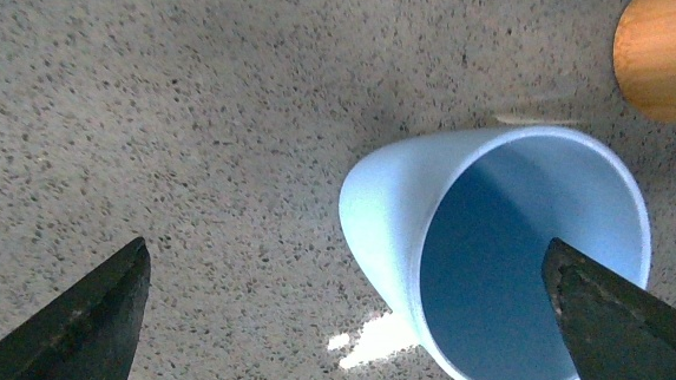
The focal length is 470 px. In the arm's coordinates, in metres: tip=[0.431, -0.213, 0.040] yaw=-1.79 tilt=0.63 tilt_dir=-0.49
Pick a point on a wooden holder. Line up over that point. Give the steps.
Wooden holder: pixel (645, 34)
Spot straight below the gripper: (261, 222)
Offset right in the picture ≈ 0.190 m
Offset up in the picture ≈ 0.100 m
Picture right, in the arm's axes = (cos(yaw), sin(yaw)) = (cos(-1.79), sin(-1.79)) = (-0.217, -0.976)
Picture up, in the arm's axes = (-sin(yaw), cos(yaw)) = (0.976, -0.217)
Move = offset right × picture right + offset up × picture up = 0.190 × (-0.217, -0.976) + 0.100 × (0.976, -0.217) = (0.056, -0.207) m
Target = tip + move = (0.431, -0.213) + (0.056, -0.207) = (0.487, -0.420) m
Distance to move = √(0.056² + (-0.207)²) = 0.214 m
Lined up before moving (within 0.02 m)? 0.214 ≥ 0.02, so no
